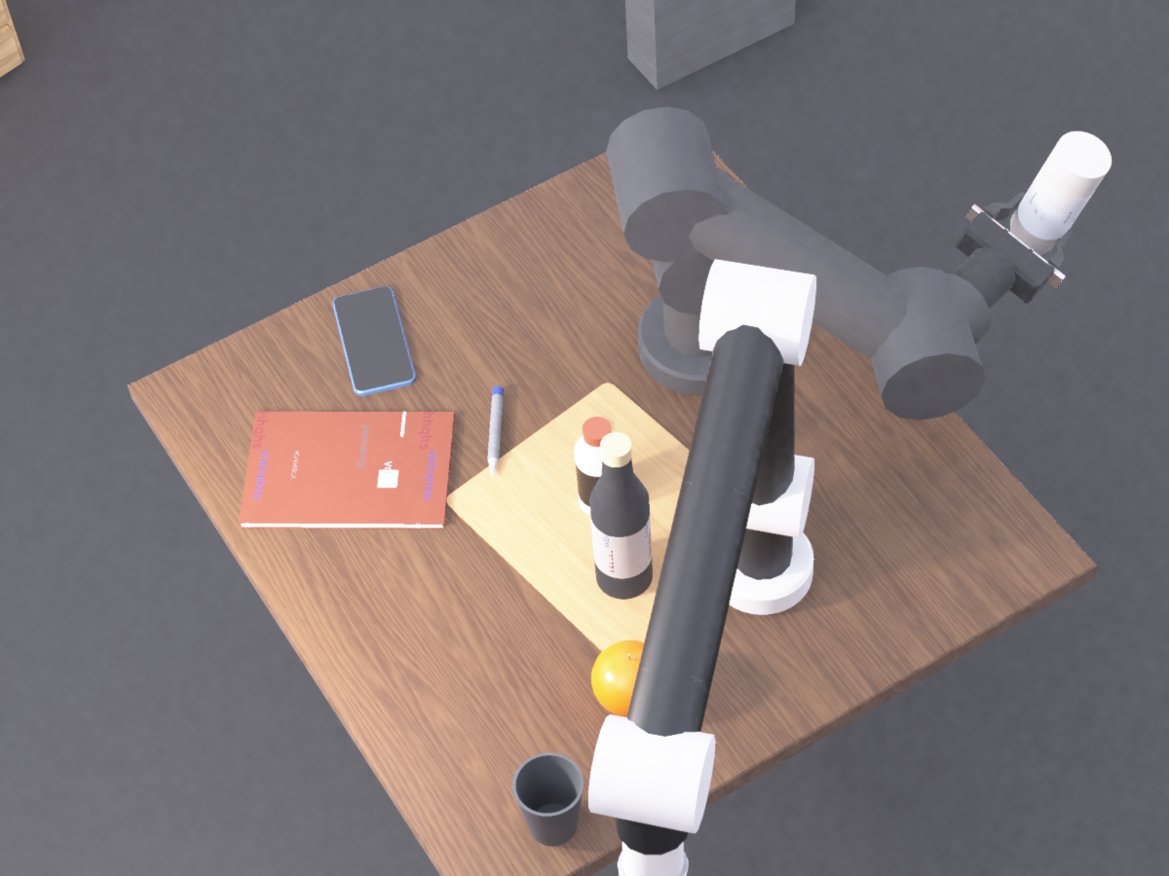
Operator: The marker at (495,427) is how far from the camera? No need to be exact.
Robot: 257cm
Operator: The book at (348,470) is how far from the camera? No need to be exact.
Robot: 256cm
Operator: The phone at (373,341) is how far from the camera? No need to be exact.
Robot: 266cm
Operator: The spot at (759,270) is how far from the camera? No need to be exact.
Robot: 204cm
Operator: The spot at (775,233) is how far from the camera? No need to be exact.
Robot: 239cm
Operator: The cup at (549,796) is how far from the camera? No need to be exact.
Robot: 230cm
